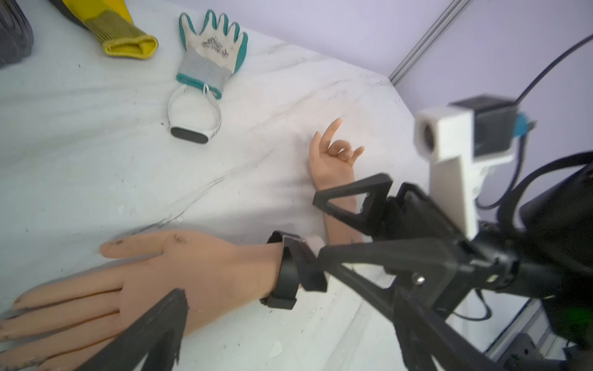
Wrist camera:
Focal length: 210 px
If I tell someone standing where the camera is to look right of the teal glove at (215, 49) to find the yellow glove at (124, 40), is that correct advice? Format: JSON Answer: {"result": "no"}
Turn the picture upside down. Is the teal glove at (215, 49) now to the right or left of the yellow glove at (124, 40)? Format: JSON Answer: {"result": "left"}
